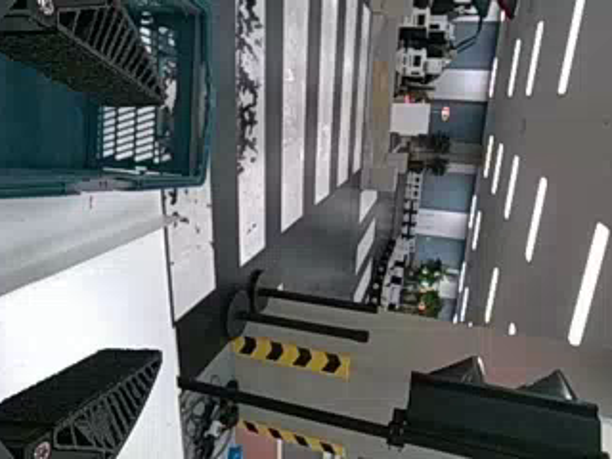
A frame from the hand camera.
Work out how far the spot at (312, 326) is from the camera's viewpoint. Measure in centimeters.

255.8 centimeters

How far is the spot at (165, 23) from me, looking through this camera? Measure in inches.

18.6 inches

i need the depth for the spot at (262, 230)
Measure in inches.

120.6 inches

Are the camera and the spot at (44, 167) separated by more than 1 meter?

no

